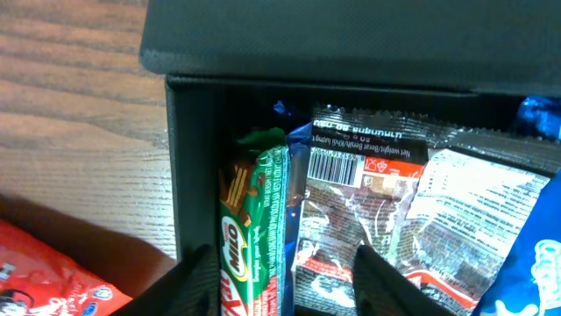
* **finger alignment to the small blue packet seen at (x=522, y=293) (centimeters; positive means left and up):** [-11.4, -4.3]
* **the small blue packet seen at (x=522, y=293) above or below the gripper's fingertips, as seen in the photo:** below
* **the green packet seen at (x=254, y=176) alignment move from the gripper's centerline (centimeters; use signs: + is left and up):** [+1.0, +1.8]
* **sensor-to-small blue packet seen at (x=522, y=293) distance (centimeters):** 13.3
